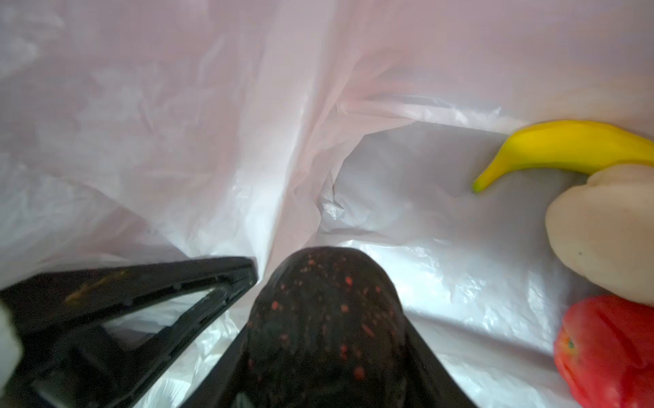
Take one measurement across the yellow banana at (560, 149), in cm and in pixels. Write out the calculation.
Real size: about 3.6 cm
Endpoints: (556, 121), (563, 169)
Apparent size = sqrt((563 - 556)^2 + (169 - 121)^2) = 49 px
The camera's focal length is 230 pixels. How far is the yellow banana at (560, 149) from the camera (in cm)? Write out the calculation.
Depth = focal length * real size / apparent size = 230 * 3.6 / 49 = 16.9 cm
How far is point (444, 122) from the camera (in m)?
0.220
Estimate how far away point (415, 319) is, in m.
0.214
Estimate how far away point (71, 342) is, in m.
0.078
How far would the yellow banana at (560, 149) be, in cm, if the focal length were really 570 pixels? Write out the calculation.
Depth = focal length * real size / apparent size = 570 * 3.6 / 49 = 41.9 cm
